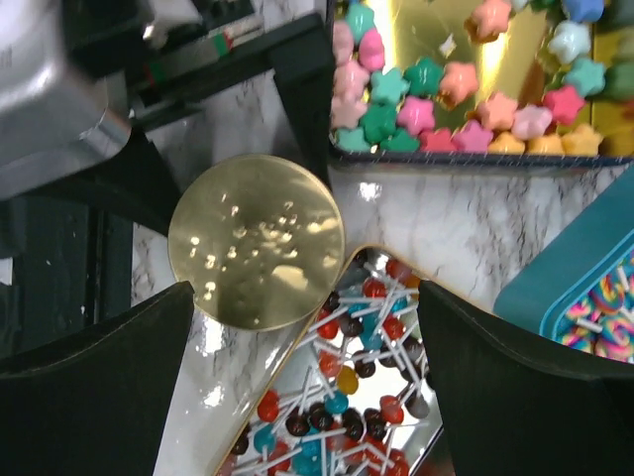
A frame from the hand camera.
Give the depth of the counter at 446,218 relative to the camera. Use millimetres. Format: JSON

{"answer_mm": 250}

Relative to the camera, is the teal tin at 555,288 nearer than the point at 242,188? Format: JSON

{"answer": false}

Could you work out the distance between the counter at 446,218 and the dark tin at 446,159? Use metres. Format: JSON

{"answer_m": 0.058}

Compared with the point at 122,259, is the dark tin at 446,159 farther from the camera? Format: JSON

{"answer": false}

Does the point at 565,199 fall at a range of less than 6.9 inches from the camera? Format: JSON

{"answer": false}

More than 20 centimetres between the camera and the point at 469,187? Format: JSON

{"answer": true}

